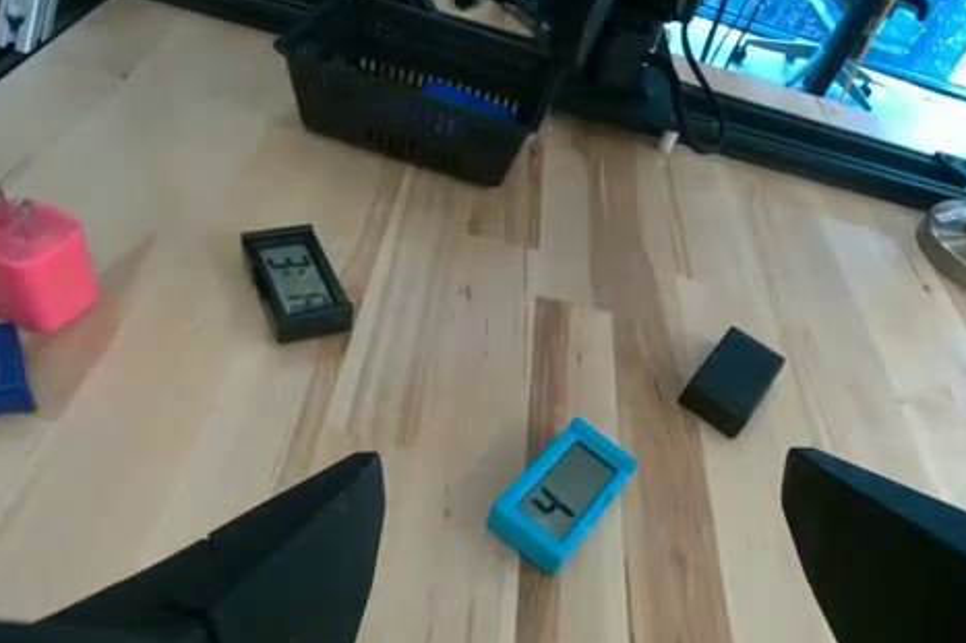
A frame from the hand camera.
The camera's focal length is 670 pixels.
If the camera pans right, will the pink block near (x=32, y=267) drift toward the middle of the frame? no
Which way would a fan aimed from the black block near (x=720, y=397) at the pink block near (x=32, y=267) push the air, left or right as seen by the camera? left
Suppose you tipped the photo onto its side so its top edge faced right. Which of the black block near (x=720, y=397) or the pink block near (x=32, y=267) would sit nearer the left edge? the black block
